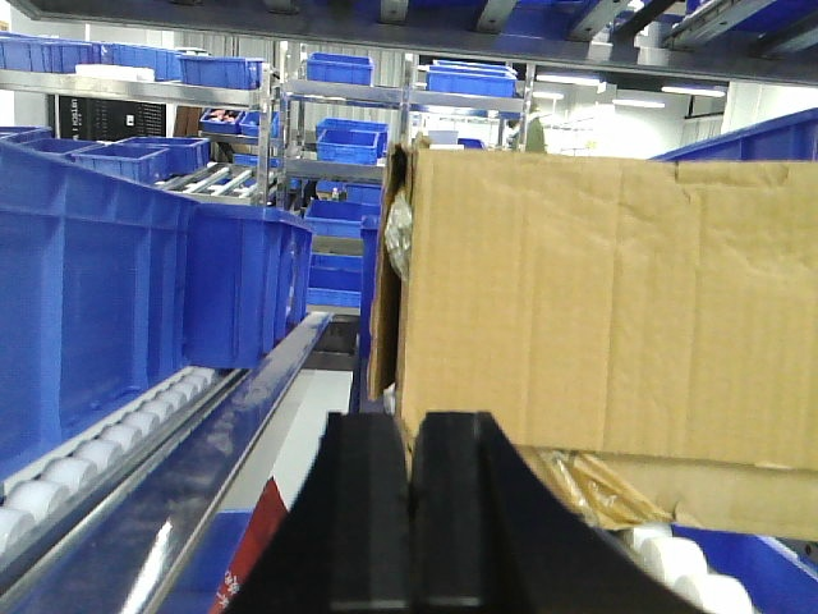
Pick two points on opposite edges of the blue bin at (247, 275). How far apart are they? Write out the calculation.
Actual size ≈ 16.2 cm
Endpoints: (241, 368), (252, 207)
Apparent size = √((252 - 241)² + (368 - 207)²) = 161 px
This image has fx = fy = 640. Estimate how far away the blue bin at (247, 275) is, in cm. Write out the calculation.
Depth = focal length × actual size / apparent size = 640 × 16.2 / 161 = 64.4 cm
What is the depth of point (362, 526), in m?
0.08
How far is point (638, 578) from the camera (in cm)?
7.0
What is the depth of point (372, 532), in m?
0.08
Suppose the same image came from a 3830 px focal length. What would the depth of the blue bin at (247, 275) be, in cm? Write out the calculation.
Depth = focal length × actual size / apparent size = 3830 × 16.2 / 161 = 385.4 cm
